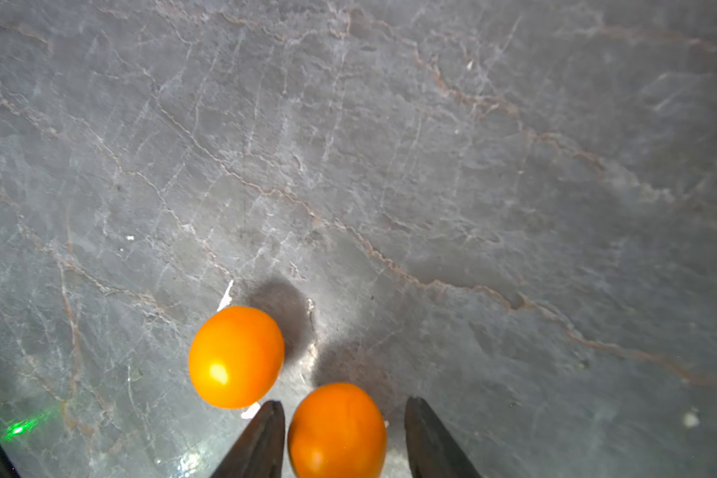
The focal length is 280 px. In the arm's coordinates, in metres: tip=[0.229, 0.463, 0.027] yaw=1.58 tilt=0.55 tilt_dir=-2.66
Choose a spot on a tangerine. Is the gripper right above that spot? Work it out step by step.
Tangerine: at (336, 443)
Going straight down, the gripper lands at: (345, 414)
Gap right in the picture ≈ 0.001 m
Gap up in the picture ≈ -0.002 m
Picture right, in the arm's axes = (cos(yaw), sin(yaw)) = (cos(1.58), sin(1.58)) = (-0.009, 1.000)
Picture up, in the arm's axes = (-sin(yaw), cos(yaw)) = (-1.000, -0.009)
Move = gap right * picture right + gap up * picture up = 0.001 * (-0.009, 1.000) + (-0.002) * (-1.000, -0.009) = (0.002, 0.001) m
Goal = tip + move = (0.229, 0.463) + (0.002, 0.001) = (0.231, 0.464) m
Distance to move = sqrt(0.002^2 + 0.001^2) = 0.002 m
Lined up (within 0.02 m)? 0.002 < 0.02, so yes
